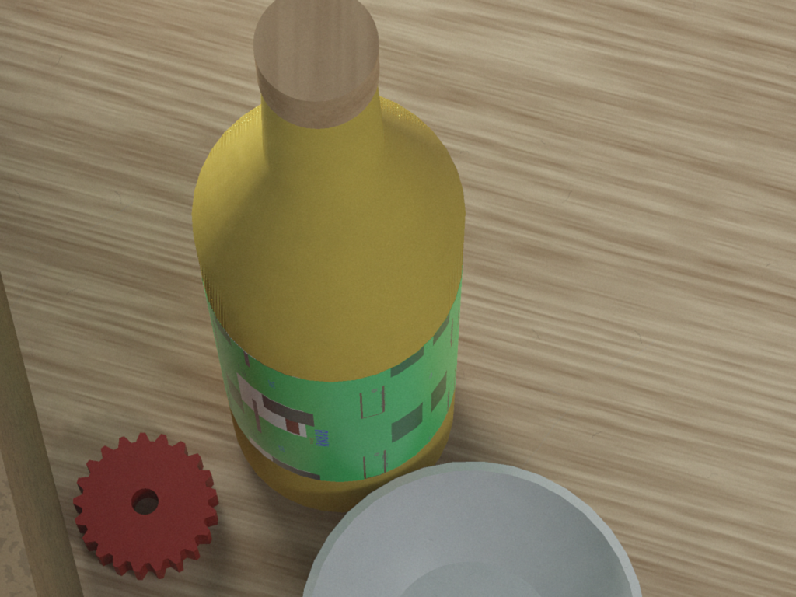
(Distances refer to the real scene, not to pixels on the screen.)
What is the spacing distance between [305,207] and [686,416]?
0.867 feet

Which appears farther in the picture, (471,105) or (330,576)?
(471,105)

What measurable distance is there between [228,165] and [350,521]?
189mm

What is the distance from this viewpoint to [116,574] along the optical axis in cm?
92.4

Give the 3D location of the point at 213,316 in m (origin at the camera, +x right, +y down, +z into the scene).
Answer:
(-0.054, 0.005, 0.802)

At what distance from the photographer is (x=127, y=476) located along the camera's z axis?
921mm

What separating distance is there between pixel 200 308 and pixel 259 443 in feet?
0.276

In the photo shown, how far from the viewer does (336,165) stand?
69.3 centimetres

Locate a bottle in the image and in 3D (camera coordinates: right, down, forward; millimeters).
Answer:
[331,264], at (-18, -9, 731)

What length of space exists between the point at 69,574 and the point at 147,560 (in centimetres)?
4.5

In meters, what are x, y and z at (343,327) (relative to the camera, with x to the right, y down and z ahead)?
(-0.015, 0.008, 0.750)

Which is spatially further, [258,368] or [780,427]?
[780,427]

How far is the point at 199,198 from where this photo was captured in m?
0.762

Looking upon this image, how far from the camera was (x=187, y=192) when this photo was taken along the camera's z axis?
96.8 centimetres

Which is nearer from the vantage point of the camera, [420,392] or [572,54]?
[420,392]

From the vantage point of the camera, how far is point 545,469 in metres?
0.935

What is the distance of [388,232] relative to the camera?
730mm

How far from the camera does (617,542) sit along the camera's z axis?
35.12 inches
